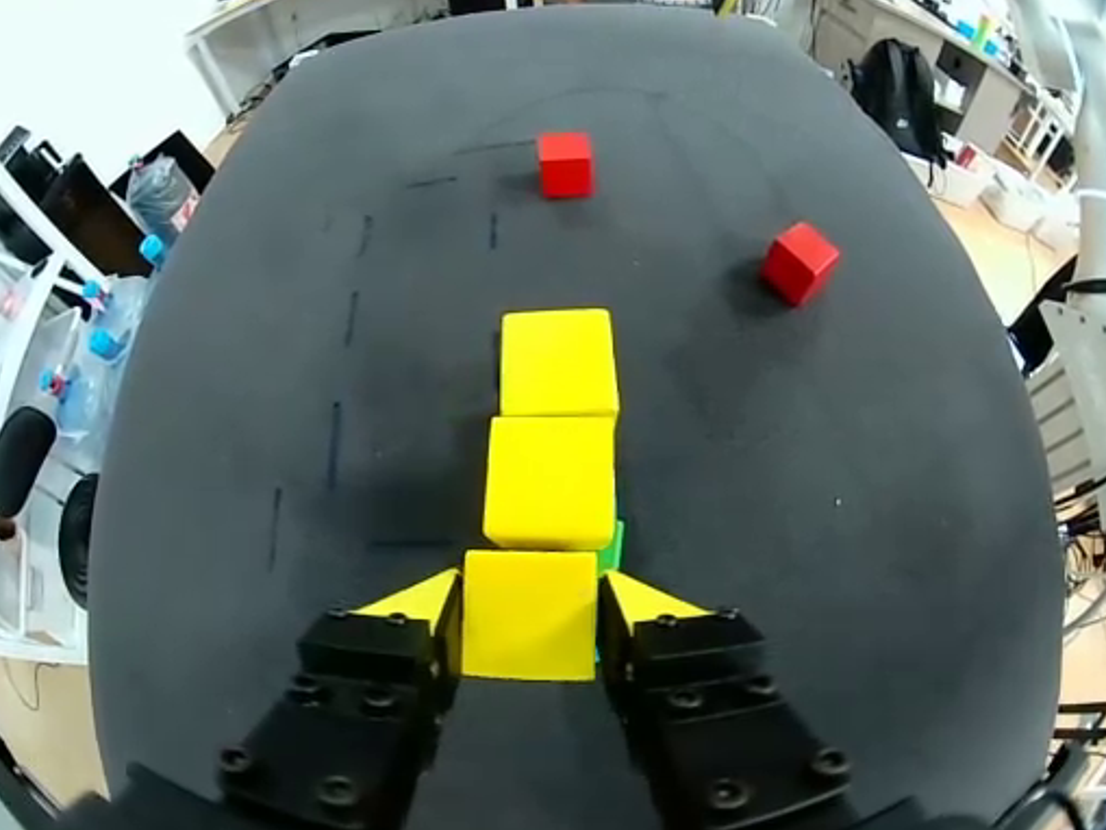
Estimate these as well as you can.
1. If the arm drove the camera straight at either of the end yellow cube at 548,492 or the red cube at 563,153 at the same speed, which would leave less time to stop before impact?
The end yellow cube
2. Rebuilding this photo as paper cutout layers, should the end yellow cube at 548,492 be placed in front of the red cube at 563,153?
Yes
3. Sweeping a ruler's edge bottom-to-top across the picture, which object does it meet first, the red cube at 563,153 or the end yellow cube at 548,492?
The end yellow cube
